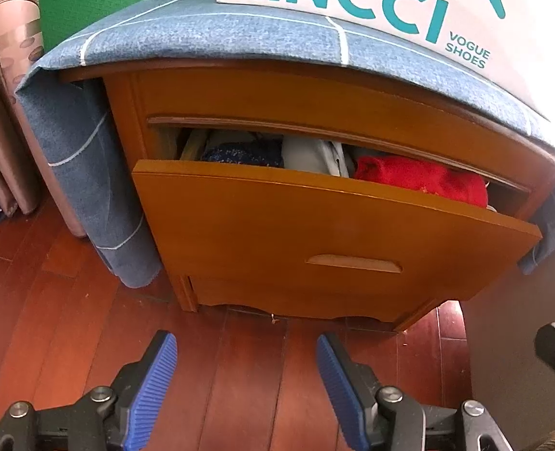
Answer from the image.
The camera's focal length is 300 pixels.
Operator: Could you tell me how far apart pixel (464, 273) and the blue checked cloth at (203, 34) really are (mm)?
Robot: approx. 327 mm
Operator: Determine whether pixel (42, 181) is positioned farther from the camera than pixel (142, 305).
Robot: yes
